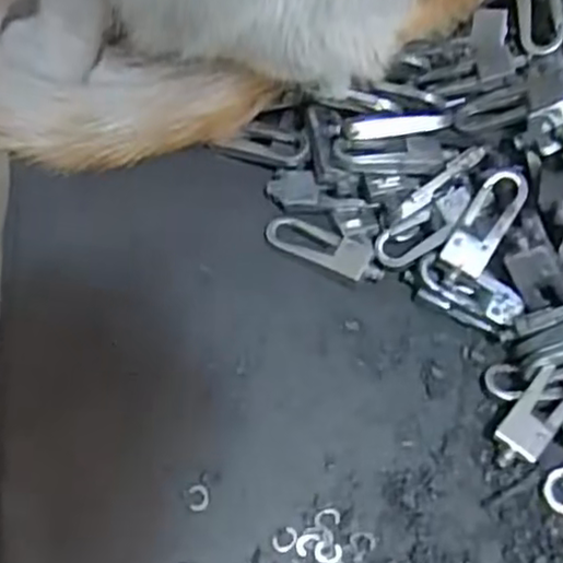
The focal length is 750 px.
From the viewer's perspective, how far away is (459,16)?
0.947 ft

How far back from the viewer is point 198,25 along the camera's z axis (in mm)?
228

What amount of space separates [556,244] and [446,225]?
0.037 m

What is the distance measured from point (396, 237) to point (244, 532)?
0.386ft

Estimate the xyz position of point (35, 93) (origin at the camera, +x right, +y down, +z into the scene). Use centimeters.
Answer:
(-8.8, -6.7, 27.5)

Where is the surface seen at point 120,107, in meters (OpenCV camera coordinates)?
(-0.057, -0.061, 0.270)

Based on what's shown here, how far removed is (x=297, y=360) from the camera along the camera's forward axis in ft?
0.813

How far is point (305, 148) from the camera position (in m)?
0.282

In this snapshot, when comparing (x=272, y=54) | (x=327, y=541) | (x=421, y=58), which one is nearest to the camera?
(x=327, y=541)

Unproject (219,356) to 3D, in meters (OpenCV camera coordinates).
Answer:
(-0.021, 0.025, 0.245)

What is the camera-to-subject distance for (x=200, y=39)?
236 millimetres

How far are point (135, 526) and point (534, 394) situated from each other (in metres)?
0.131

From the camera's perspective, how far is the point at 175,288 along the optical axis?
25.5cm

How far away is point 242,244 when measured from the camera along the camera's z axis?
0.880 ft

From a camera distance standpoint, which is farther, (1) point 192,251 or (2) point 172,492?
(1) point 192,251

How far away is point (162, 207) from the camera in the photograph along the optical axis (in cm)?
27.4

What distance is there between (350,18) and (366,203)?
0.212ft

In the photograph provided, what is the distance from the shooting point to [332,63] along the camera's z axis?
256 millimetres

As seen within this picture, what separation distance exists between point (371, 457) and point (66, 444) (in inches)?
3.67

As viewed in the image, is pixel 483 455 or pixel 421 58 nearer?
pixel 483 455

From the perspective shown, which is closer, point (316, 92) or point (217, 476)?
point (217, 476)

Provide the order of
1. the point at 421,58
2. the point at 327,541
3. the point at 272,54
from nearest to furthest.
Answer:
the point at 327,541 < the point at 272,54 < the point at 421,58
